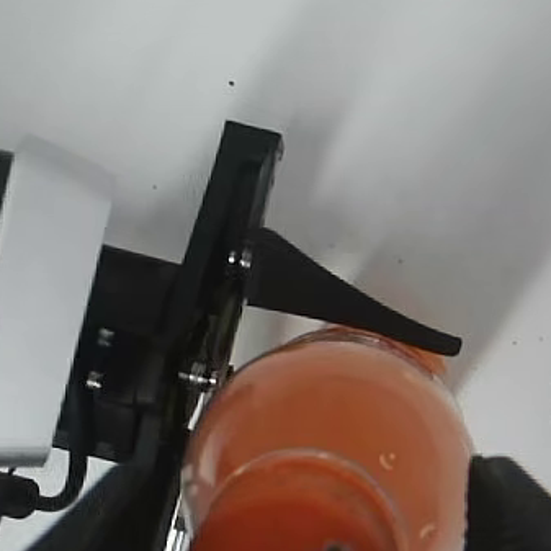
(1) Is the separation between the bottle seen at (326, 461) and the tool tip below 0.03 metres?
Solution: Yes
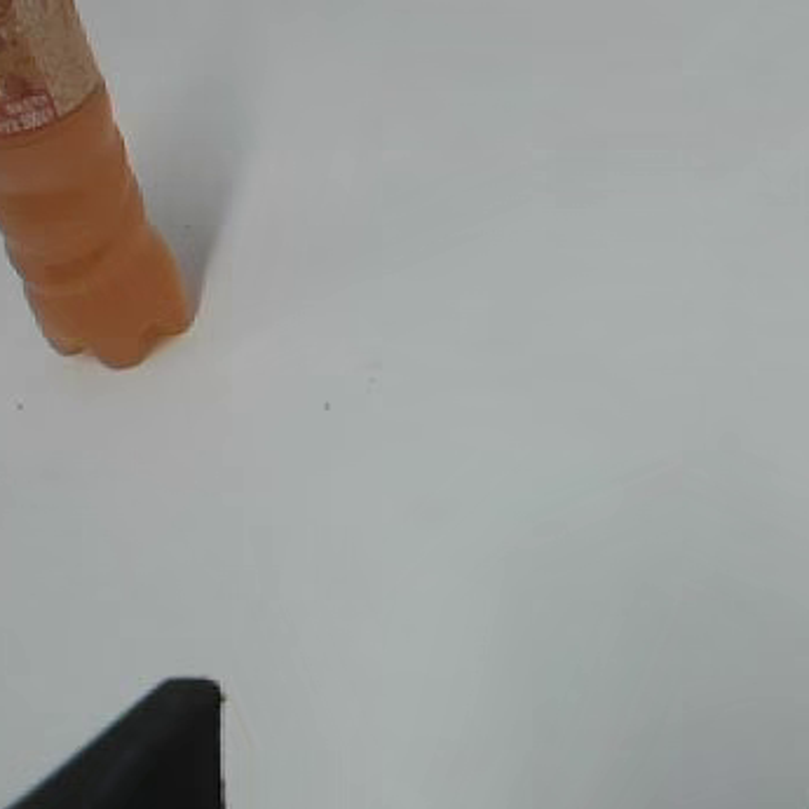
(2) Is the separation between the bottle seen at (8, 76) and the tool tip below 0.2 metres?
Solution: No
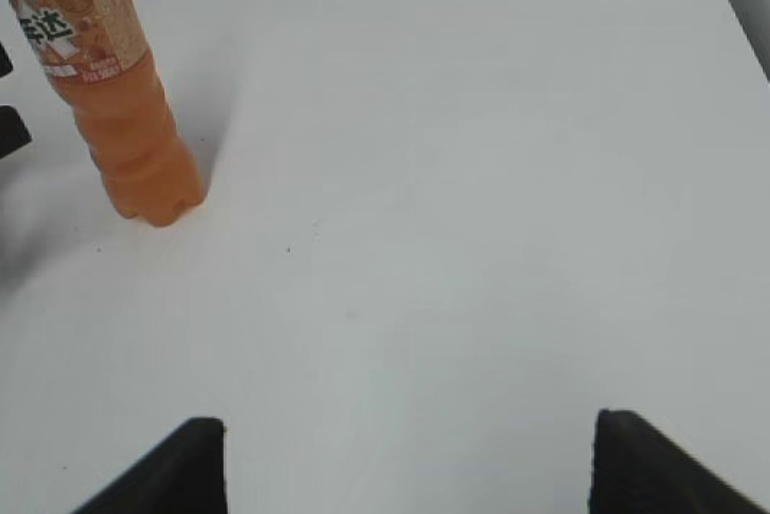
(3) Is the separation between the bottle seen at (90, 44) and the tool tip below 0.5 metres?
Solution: Yes
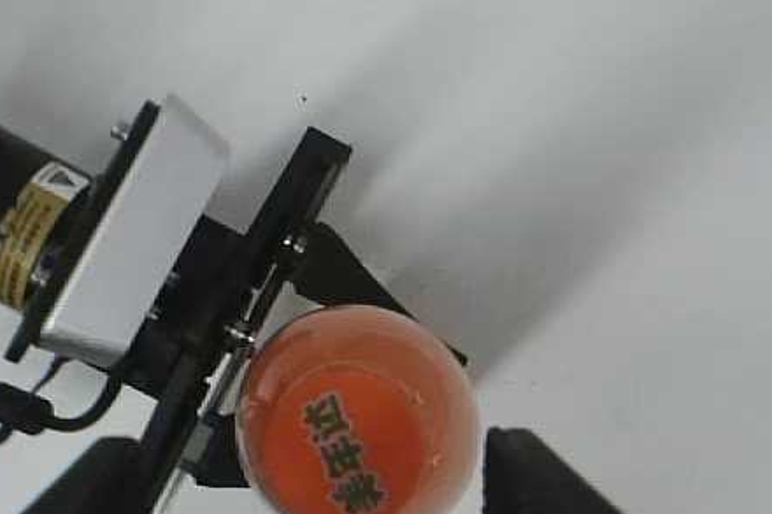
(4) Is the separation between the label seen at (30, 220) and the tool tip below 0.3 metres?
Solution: Yes
